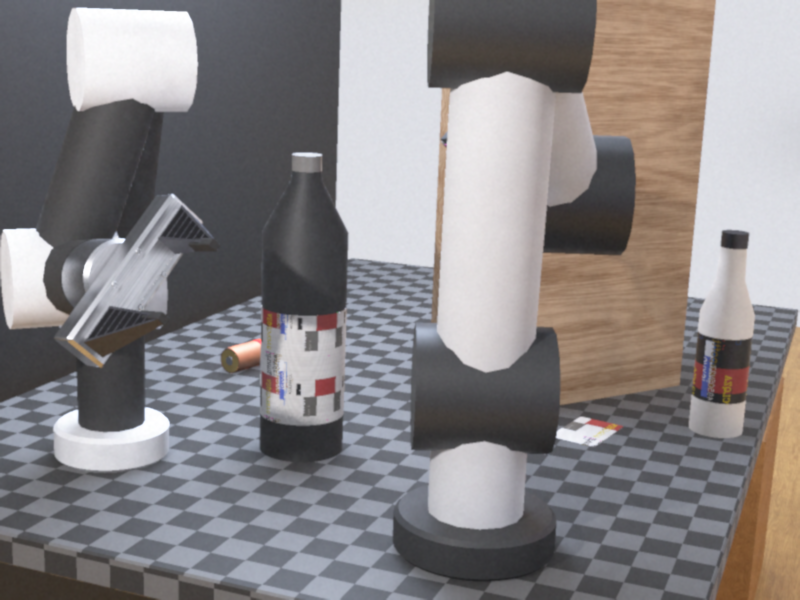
| the battery located at (241, 356) camera depth | 1.5 m |
| true distance the card located at (587, 431) to the surface at (472, 373) | 0.4 m |
| the surface at (261, 390) behind the surface at (472, 373) (depth) | 0.3 m |
| nearest pick (the card located at (587, 431), the surface at (123, 191)) | the surface at (123, 191) |
| farther of the surface at (155, 384) and the surface at (688, 547) | the surface at (155, 384) |
| the bottle located at (724, 345) depth value | 1.3 m |
| the surface at (482, 479) depth | 1.0 m |
